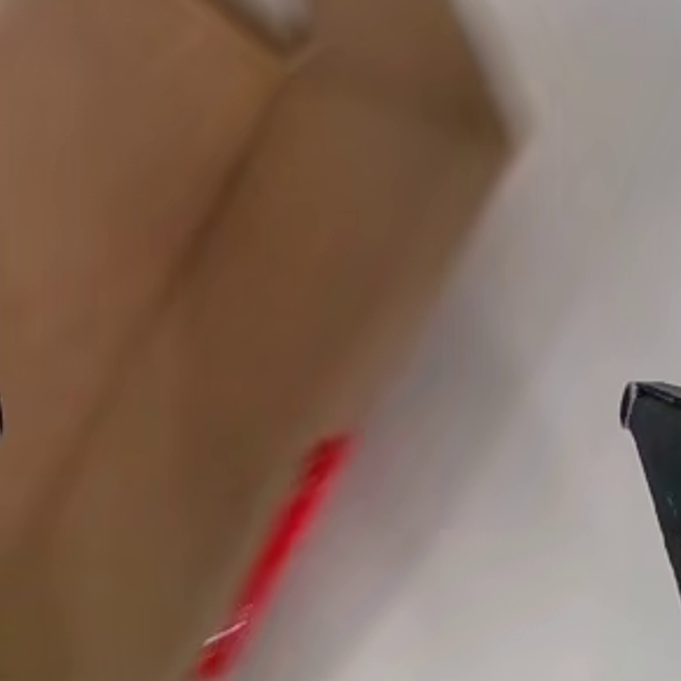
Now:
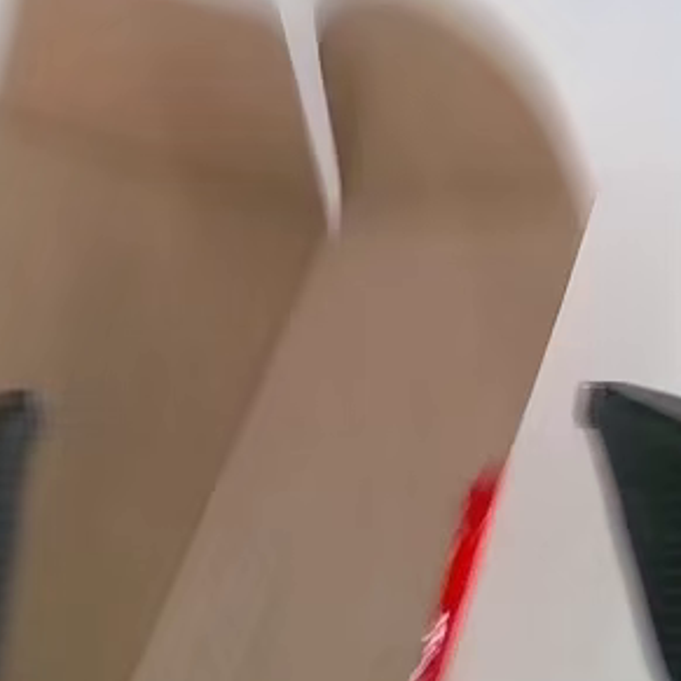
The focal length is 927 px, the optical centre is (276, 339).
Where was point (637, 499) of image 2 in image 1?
on the gripper
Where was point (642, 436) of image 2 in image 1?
on the gripper
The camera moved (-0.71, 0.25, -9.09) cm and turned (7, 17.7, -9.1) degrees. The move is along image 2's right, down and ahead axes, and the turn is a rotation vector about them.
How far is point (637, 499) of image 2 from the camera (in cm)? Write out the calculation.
In image 1: it moves with the camera, so can't triangulate
Depth ≈ 9.1 cm
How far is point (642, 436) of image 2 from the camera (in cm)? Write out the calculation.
In image 1: it moves with the camera, so can't triangulate
Depth ≈ 9.0 cm
